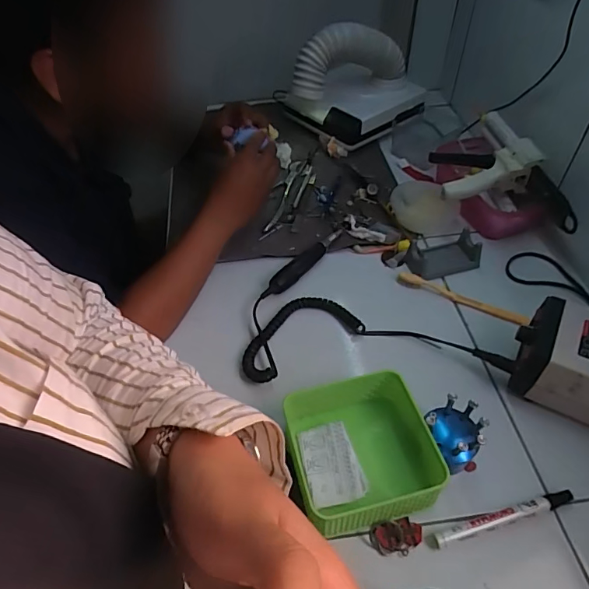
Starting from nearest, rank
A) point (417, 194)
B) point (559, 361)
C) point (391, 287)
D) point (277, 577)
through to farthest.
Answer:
point (277, 577), point (559, 361), point (391, 287), point (417, 194)

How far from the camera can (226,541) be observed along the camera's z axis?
0.481 feet

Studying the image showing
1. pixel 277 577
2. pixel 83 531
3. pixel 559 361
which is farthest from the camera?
pixel 559 361

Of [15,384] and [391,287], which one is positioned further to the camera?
[391,287]

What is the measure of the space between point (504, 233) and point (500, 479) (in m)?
0.370

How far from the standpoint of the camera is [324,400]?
48.8cm

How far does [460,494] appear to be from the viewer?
45.4 centimetres

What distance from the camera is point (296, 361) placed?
0.591 metres

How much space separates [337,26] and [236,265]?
0.439m

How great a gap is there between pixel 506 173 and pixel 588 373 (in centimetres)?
32.3

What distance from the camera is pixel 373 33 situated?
2.576 ft

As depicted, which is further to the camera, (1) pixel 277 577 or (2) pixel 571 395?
(2) pixel 571 395

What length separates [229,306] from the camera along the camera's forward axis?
25.12 inches

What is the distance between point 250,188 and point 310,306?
7.03 inches

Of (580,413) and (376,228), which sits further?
(376,228)

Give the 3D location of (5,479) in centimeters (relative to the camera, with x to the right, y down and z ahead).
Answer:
(-9.8, 6.3, 14.9)

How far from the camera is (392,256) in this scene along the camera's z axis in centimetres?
66.9

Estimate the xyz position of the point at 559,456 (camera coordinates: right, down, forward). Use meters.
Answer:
(0.280, 0.171, 0.478)

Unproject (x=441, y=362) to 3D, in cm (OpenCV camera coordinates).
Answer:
(18.1, 8.5, 55.9)

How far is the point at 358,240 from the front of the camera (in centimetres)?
69.4

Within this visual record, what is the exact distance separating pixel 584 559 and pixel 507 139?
1.850 ft

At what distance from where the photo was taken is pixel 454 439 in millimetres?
462

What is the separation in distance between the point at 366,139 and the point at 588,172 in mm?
365
